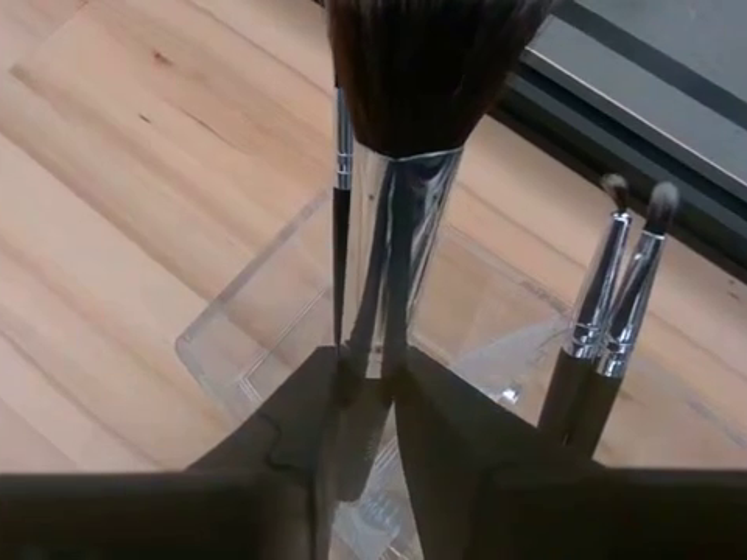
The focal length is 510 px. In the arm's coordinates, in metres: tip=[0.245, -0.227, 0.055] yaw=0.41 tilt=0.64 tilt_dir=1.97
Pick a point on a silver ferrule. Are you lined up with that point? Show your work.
Silver ferrule: pixel (396, 234)
Spot straight below the gripper: (369, 367)
Gap right in the image: about 0.000 m
Gap up in the image: about 0.016 m
Image right, in the arm's axes = (cos(yaw), sin(yaw)) = (cos(0.41), sin(0.41)) = (0.917, 0.399)
Image up, in the arm's axes = (-sin(yaw), cos(yaw)) = (-0.399, 0.917)
Move = gap right * image right + gap up * image up = 0.000 * (0.917, 0.399) + 0.016 * (-0.399, 0.917) = (-0.006, 0.015) m
Target = tip + move = (0.245, -0.227) + (-0.006, 0.015) = (0.239, -0.212) m
Distance to move = sqrt((-0.006)^2 + 0.015^2) = 0.016 m
Lined up (within 0.02 m)? 0.016 < 0.02, so yes
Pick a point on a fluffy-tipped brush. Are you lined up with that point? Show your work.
Fluffy-tipped brush: pixel (427, 63)
Spot straight below the gripper: (369, 367)
Gap right in the image: about 0.002 m
Gap up in the image: about 0.030 m
Image right, in the arm's axes = (cos(yaw), sin(yaw)) = (cos(0.41), sin(0.41)) = (0.917, 0.399)
Image up, in the arm's axes = (-sin(yaw), cos(yaw)) = (-0.399, 0.917)
Move = gap right * image right + gap up * image up = 0.002 * (0.917, 0.399) + 0.030 * (-0.399, 0.917) = (-0.010, 0.028) m
Target = tip + move = (0.245, -0.227) + (-0.010, 0.028) = (0.235, -0.199) m
Distance to move = sqrt((-0.010)^2 + 0.028^2) = 0.030 m
Lined up (within 0.02 m)? 0.030 >= 0.02, so no
